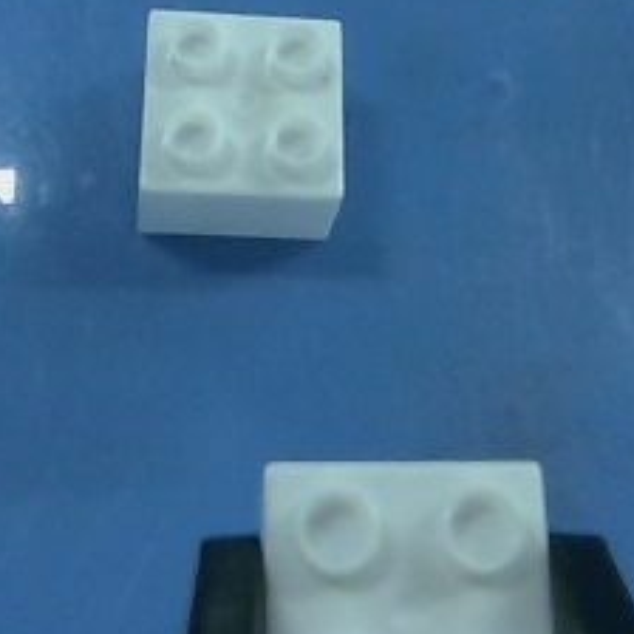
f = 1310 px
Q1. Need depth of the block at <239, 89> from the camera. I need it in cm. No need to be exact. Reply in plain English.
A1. About 21 cm.

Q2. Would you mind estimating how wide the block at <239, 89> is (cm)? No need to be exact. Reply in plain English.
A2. Best guess: 3 cm.

